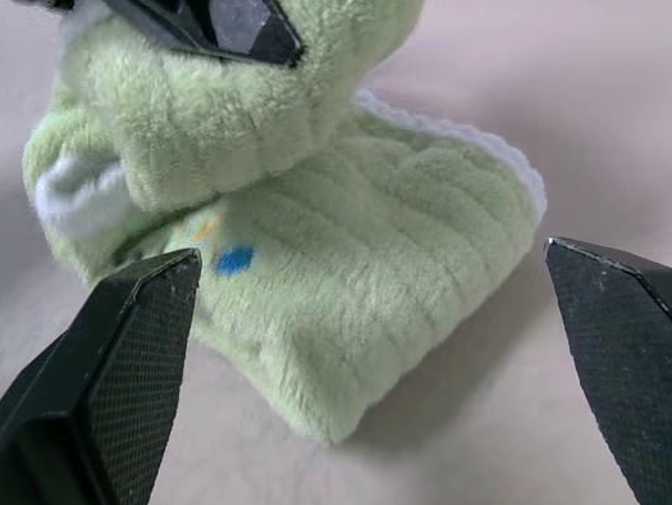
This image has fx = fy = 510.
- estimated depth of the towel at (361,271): 14 cm
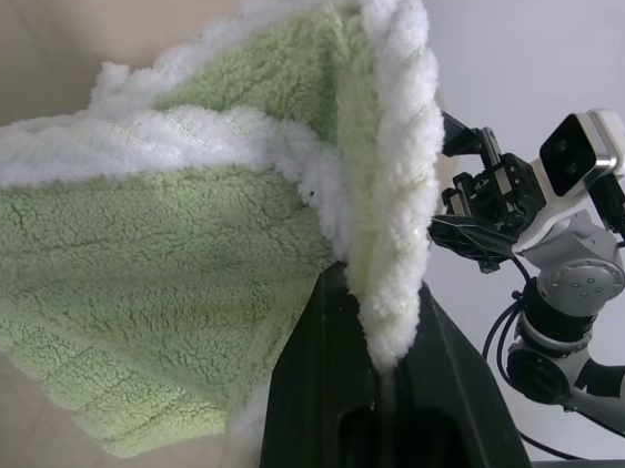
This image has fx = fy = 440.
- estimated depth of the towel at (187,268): 10 cm
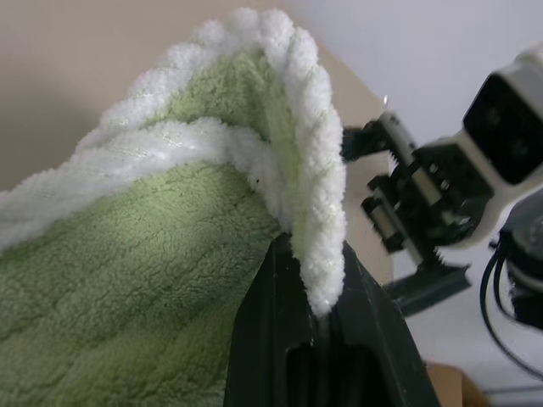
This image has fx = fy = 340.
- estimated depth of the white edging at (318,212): 6 cm
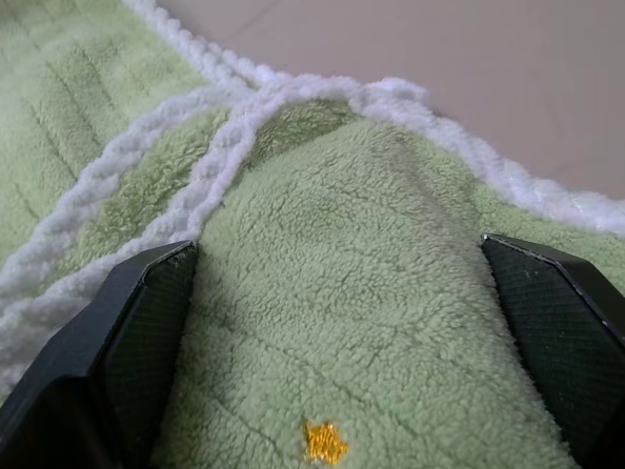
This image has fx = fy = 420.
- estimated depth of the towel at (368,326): 8 cm
